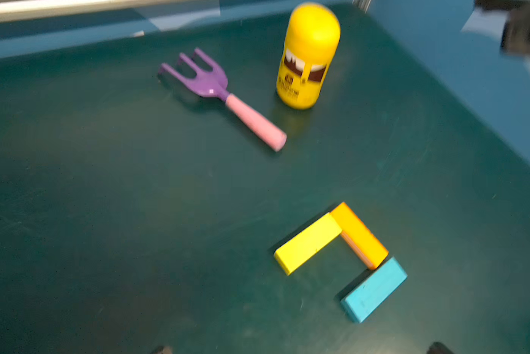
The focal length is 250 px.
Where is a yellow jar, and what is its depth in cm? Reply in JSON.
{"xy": [315, 31], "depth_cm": 31.7}
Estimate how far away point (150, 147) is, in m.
0.31
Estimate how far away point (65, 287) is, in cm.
23.4
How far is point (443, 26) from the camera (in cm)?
54.6
